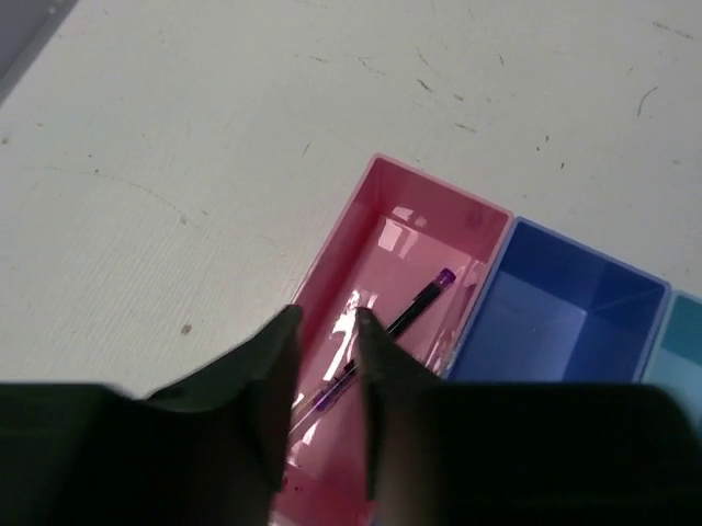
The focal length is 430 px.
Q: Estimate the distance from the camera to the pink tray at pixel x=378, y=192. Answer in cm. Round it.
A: 25 centimeters
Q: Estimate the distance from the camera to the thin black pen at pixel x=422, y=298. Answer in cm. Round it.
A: 26 centimeters
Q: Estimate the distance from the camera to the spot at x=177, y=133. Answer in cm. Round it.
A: 31 centimeters
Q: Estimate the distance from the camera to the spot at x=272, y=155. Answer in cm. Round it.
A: 30 centimeters
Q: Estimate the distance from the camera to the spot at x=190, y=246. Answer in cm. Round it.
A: 28 centimeters
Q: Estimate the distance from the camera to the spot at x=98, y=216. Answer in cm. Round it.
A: 29 centimeters
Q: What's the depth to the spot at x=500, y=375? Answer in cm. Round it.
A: 25 centimeters
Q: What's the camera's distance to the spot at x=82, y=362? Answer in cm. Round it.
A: 27 centimeters
